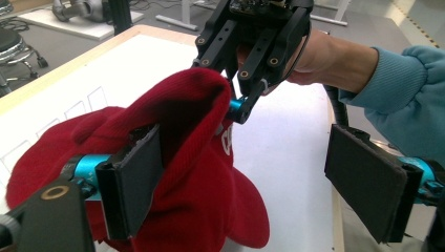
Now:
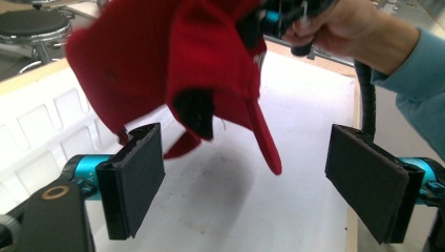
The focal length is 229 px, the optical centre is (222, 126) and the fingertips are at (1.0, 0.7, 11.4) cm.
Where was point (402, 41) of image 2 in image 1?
[363, 65]
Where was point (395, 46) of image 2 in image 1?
[356, 70]
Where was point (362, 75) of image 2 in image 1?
[329, 90]
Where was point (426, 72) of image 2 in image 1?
[389, 92]
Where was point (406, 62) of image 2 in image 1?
[370, 82]
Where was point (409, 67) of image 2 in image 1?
[373, 88]
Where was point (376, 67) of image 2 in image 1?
[342, 87]
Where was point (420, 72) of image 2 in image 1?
[383, 92]
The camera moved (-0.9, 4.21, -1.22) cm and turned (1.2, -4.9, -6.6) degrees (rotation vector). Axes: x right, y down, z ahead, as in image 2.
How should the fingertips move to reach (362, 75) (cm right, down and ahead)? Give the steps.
Match in image 1: (329, 90)
Lens distortion: small
Corrected for the turn = (329, 90) rotated by (-1.2, 4.9, 6.6) degrees = (357, 108)
Parallax in y = 108 - 75 = 33 px
Pixels from centre = 108 - 126 = -18 px
Depth = (focal length * move down - pixels from centre * move ahead) / parallax = (229 * 4.21 - (-18) * (-1.22)) / 33 = (964.09 - 21.96) / 33 = 942.13 / 33 = 28.5 cm
Right of the camera ~ 17.6 cm
Down from the camera ~ -6.4 cm
Offset = (right, down, depth) - fingertips = (17.6, -6.4, 28.5) - (1.0, 0.7, 11.4) = (16.6, -7.1, 17.1) cm
Between the fingers? no
